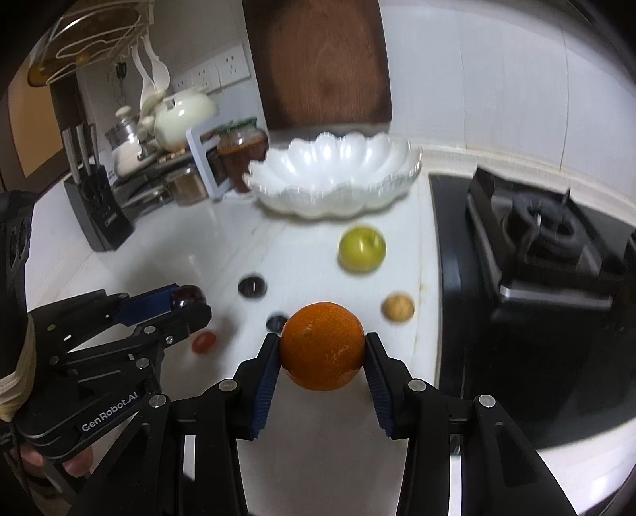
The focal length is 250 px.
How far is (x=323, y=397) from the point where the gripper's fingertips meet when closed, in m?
0.071

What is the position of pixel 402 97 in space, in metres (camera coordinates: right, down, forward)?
(0.157, -0.340, 0.368)

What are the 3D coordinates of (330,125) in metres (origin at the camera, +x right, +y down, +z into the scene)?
(0.020, -0.300, 0.433)

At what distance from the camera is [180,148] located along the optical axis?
16.60 inches

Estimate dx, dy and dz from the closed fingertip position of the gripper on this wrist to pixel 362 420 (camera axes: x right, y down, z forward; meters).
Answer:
(0.028, 0.069, 0.022)

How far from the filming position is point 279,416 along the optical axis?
0.162 metres

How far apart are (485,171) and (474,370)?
27.3 cm

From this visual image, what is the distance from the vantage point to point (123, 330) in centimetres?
24.8

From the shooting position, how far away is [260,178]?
0.386 m

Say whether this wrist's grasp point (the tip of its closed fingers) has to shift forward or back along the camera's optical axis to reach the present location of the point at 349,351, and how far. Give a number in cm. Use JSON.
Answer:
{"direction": "back", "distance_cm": 2.3}

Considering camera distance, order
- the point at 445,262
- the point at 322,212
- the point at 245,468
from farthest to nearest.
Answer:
the point at 322,212
the point at 445,262
the point at 245,468

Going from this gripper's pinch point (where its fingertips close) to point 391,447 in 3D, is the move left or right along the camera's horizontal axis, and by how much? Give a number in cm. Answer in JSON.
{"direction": "right", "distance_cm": 4.7}

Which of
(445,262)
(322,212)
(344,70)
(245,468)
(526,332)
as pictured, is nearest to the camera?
(245,468)

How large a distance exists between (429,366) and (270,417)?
0.130 meters

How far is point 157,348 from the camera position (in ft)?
0.316

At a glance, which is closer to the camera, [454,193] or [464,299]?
[464,299]

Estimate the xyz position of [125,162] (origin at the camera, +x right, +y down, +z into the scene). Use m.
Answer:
(-0.487, -0.274, 0.415)

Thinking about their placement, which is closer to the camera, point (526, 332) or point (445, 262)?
point (526, 332)

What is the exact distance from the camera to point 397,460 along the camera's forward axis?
0.124m

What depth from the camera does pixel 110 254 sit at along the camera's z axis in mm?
432

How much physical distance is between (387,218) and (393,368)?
268 millimetres

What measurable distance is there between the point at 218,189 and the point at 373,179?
0.306m

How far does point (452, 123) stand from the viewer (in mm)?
367

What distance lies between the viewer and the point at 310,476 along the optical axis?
0.125m

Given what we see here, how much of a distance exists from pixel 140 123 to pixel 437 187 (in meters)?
0.574

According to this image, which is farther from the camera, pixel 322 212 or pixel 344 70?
pixel 344 70

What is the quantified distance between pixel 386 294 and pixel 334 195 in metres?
0.124
